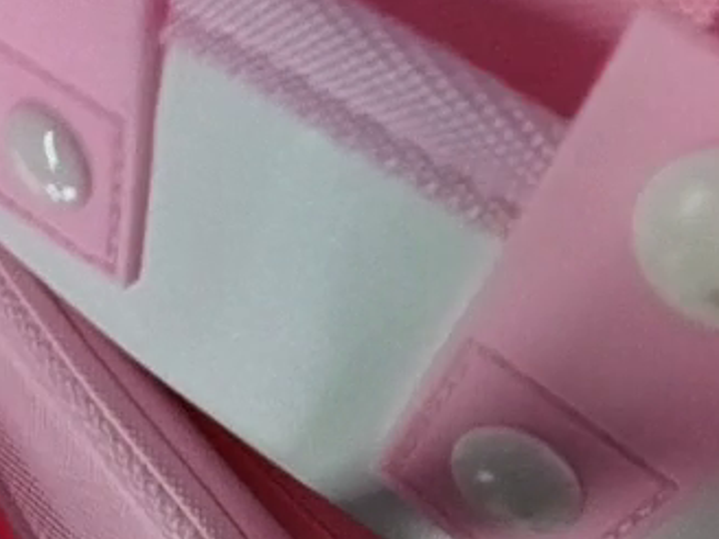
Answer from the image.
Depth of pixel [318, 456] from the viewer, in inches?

about 3.4 inches

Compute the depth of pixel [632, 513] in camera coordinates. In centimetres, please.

about 6.8 centimetres

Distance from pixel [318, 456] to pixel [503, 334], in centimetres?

about 3.0 centimetres

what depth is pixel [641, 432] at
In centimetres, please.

about 6.4 centimetres

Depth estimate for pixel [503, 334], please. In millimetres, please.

about 68 millimetres

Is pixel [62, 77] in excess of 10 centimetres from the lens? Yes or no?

no

